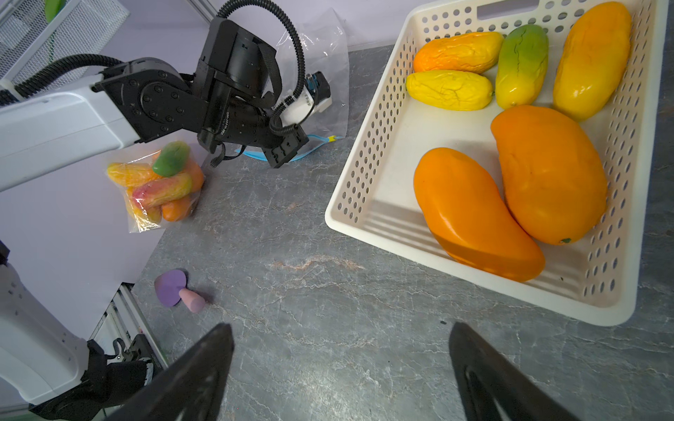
Input: Counting everything to the gripper's right as seen by the camera, is the mango one of the things counted?
Output: Yes.
Input: Nudging the mango so it sits nearer the image's vertical centre line means moving it which way, left or right?
Output: Left.
